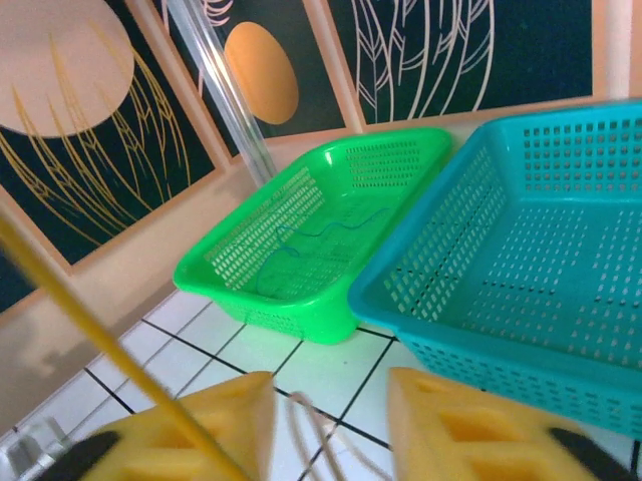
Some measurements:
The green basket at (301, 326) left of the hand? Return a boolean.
True
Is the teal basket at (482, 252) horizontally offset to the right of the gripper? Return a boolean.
True
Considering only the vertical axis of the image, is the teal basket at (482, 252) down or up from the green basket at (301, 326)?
Up
